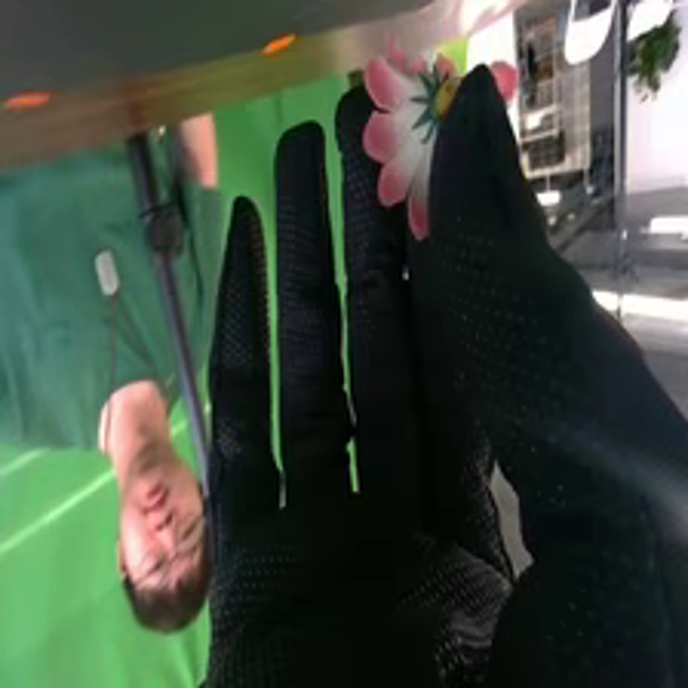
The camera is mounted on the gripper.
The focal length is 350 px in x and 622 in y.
pixel 161,511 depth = 67 cm.
pixel 253,127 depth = 120 cm.
pixel 115,339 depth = 65 cm.
